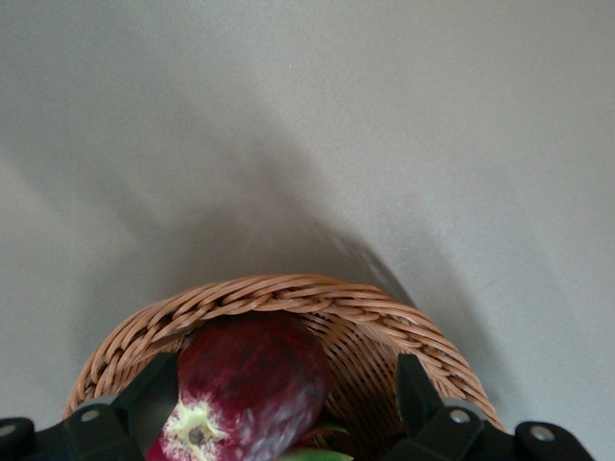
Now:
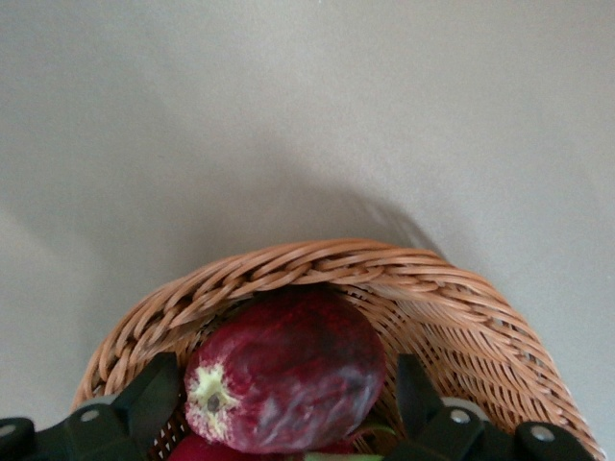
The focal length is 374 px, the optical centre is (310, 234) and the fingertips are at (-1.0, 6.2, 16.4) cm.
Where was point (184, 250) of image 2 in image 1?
[171, 268]
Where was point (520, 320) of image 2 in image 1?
[450, 347]
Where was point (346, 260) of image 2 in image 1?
[302, 292]
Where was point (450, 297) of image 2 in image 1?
[390, 326]
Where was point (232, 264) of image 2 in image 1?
[205, 292]
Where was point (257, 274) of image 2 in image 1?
[226, 300]
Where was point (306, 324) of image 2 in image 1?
[277, 353]
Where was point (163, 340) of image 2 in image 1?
[147, 350]
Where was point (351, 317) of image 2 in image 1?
[308, 340]
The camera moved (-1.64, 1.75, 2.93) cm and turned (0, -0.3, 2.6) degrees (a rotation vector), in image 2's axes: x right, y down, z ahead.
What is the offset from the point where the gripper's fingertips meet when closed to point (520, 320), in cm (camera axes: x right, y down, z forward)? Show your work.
Match in image 1: (450, 347)
Lens distortion: small
With the camera's turn undone = (450, 347) rotated by (0, 0.3, -2.6) degrees = (457, 341)
Shift in x = 457 - 520 = -63 px
Pixels from centre = 457 - 310 = 147 px
Depth = (focal length * move right - pixels from centre * move ahead) / shift = (374 * (-1.64) - 147 * 2.93) / (-63) = (-613.36 - 430.71) / (-63) = -1044.07 / (-63) = 16.6 cm
Right of the camera = (x - centre x) * depth / focal length = (520 - 310) * 16.6 / 374 = 9.3 cm
Down from the camera = (y - centre y) * depth / focal length = (320 - 234) * 16.6 / 374 = 3.8 cm
From the fingertips = (right, down, depth) - fingertips = (9.3, 3.8, 16.6) - (-1.0, 6.2, 16.4) = (10.3, -2.4, 0.2) cm
Is that point where the fingertips would close? no
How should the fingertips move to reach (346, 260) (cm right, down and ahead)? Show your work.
Match in image 1: (302, 292)
Lens distortion: small
With the camera's turn undone = (302, 292) rotated by (0, 0.3, -2.6) degrees = (307, 292)
Shift in x = 307 - 346 = -39 px
Pixels from centre = 307 - 310 = -3 px
Depth = (focal length * move right - pixels from centre * move ahead) / shift = (374 * (-1.64) - (-3) * 2.93) / (-39) = (-613.36 - (-8.79)) / (-39) = -604.57 / (-39) = 15.5 cm
Right of the camera = (x - centre x) * depth / focal length = (346 - 310) * 15.5 / 374 = 1.5 cm
Down from the camera = (y - centre y) * depth / focal length = (260 - 234) * 15.5 / 374 = 1.1 cm
From the fingertips = (right, down, depth) - fingertips = (1.5, 1.1, 15.5) - (-1.0, 6.2, 16.4) = (2.5, -5.1, -0.9) cm
Is that point where the fingertips would close? no
